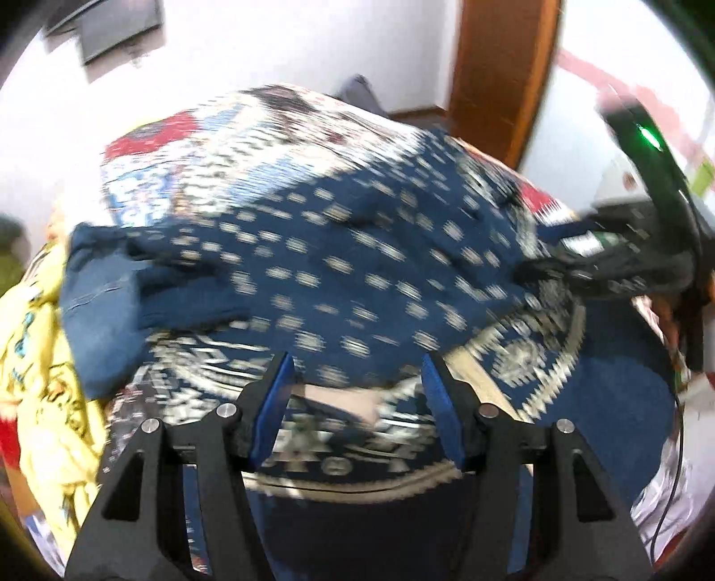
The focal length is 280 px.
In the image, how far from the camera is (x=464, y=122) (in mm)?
1747

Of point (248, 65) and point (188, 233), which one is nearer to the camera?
point (188, 233)

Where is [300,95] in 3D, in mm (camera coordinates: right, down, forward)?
(-147, -485, 554)

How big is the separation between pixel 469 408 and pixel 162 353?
214 millimetres

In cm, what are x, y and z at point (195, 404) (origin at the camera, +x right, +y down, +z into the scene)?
(-10.9, 7.7, 14.8)

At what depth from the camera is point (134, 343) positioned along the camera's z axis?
0.178m

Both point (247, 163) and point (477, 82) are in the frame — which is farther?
point (477, 82)

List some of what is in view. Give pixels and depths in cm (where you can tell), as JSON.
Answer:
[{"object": "patchwork quilt", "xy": [268, 148], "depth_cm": 37.0}, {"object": "large navy garment", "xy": [358, 268]}]

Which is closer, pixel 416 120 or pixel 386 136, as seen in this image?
pixel 386 136

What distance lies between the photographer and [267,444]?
69 millimetres

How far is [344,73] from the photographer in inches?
48.65

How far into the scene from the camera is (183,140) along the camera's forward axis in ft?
1.375

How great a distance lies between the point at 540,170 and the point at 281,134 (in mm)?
1203

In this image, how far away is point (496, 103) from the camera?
1.414m

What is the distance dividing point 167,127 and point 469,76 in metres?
1.993

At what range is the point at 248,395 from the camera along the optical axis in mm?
80

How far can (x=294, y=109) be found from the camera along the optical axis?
49.3 cm

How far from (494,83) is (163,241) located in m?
2.095
